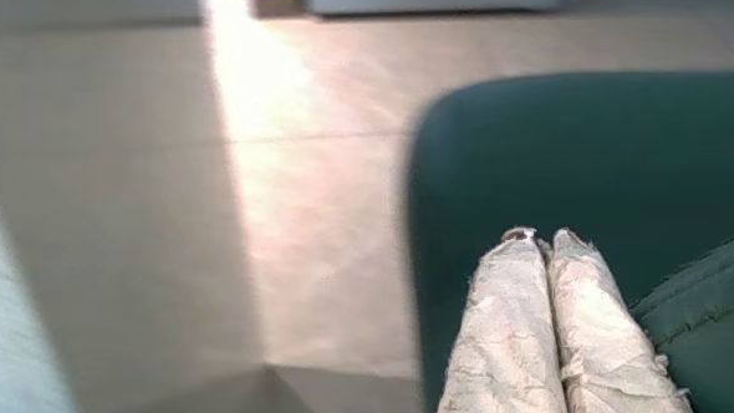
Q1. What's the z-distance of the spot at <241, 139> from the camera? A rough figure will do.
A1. 165 cm

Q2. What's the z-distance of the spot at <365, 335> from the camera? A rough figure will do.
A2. 118 cm

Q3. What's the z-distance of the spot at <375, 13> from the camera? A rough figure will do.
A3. 209 cm

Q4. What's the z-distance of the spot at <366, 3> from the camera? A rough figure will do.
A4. 203 cm

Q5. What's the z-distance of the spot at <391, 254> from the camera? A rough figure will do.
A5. 134 cm

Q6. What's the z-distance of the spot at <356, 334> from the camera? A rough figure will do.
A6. 119 cm

